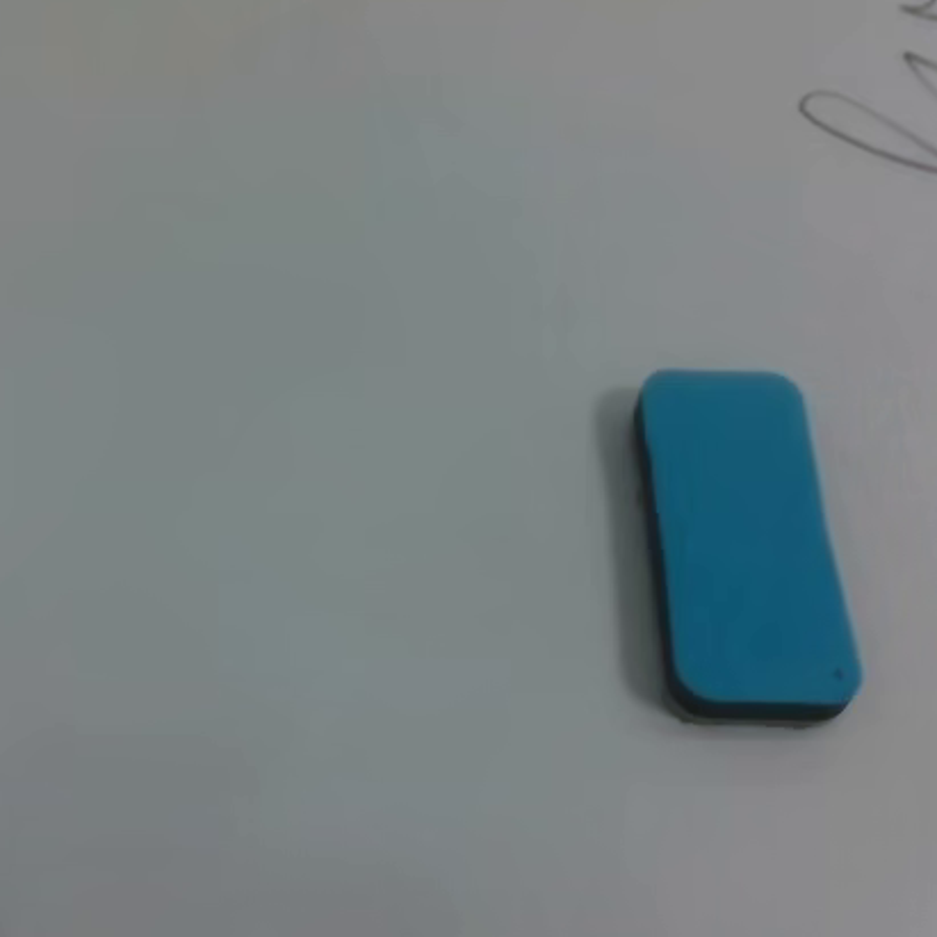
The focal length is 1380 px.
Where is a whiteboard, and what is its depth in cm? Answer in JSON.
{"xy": [235, 584], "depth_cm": 40.9}
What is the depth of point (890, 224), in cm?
50.3
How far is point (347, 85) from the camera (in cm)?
51.7
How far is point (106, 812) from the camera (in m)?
0.369
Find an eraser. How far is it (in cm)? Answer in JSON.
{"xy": [753, 603], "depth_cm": 39.8}
